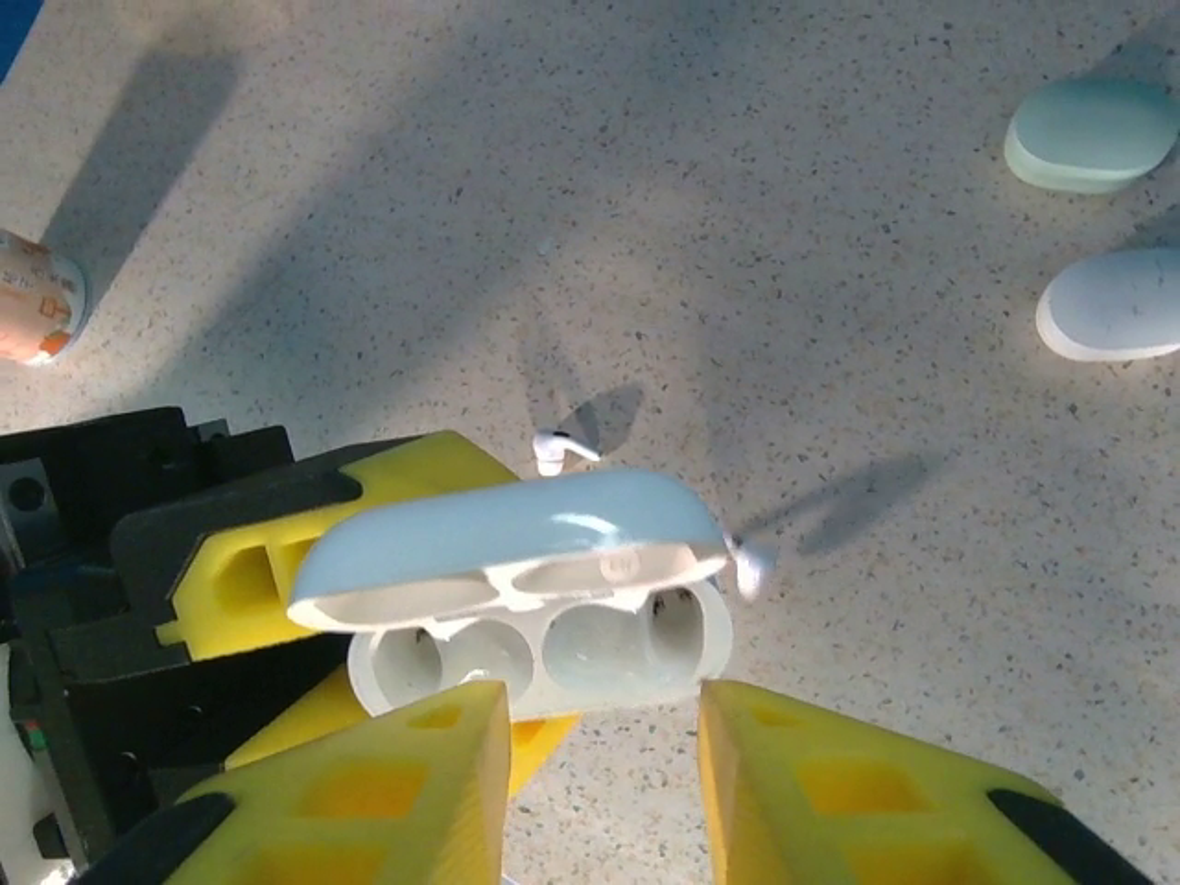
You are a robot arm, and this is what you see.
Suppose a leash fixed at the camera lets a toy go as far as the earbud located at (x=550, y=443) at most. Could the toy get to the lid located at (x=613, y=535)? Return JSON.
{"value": "yes"}
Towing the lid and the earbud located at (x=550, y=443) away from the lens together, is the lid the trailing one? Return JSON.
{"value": "yes"}
